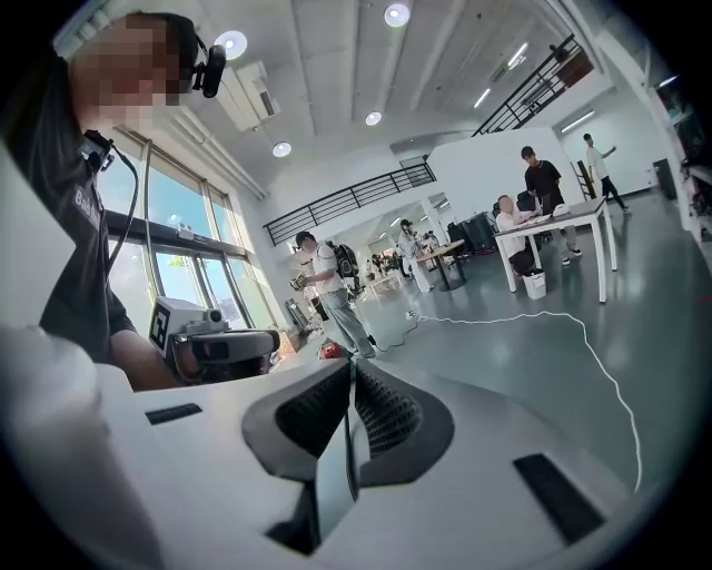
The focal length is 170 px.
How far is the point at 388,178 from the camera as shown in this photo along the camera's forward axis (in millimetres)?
5284

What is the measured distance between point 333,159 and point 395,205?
2717 millimetres

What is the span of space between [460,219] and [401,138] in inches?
150.37

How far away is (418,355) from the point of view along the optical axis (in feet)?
5.240

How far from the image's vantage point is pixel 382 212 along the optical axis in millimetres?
5186

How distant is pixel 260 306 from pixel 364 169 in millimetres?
5381

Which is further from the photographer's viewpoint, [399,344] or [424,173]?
[424,173]

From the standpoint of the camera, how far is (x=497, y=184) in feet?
10.055

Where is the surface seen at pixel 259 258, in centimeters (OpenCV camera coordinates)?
(-242.2, -55.7, 402.1)

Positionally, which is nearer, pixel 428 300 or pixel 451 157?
pixel 428 300

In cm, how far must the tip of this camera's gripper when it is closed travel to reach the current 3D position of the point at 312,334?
430.0

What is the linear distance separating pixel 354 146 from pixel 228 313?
6.387 m

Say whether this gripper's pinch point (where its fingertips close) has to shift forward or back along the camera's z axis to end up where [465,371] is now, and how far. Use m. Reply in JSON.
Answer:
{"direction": "forward", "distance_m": 0.983}

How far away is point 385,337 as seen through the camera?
2354 mm

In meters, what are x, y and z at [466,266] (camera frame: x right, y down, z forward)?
(2.829, -0.342, 3.726)

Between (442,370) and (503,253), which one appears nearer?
(442,370)

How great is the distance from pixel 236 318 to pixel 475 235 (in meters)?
5.946

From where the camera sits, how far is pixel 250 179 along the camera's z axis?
4025mm

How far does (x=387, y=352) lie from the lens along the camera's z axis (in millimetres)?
1944

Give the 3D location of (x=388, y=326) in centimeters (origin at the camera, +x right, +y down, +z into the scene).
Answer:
(58.2, 76.0, 266.3)

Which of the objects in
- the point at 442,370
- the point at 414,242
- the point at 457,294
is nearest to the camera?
the point at 442,370

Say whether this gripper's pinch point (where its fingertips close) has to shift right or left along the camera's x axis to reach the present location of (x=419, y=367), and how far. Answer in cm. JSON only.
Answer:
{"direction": "right", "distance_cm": 63.3}

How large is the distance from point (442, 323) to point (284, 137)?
663.5cm

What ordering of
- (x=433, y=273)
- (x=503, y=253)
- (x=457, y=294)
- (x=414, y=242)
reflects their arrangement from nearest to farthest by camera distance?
1. (x=503, y=253)
2. (x=457, y=294)
3. (x=414, y=242)
4. (x=433, y=273)

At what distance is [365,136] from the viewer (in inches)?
200.61

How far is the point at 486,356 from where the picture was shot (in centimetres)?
109.1

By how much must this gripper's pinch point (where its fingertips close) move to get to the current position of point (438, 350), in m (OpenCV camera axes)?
(0.874, 0.654, 1.418)
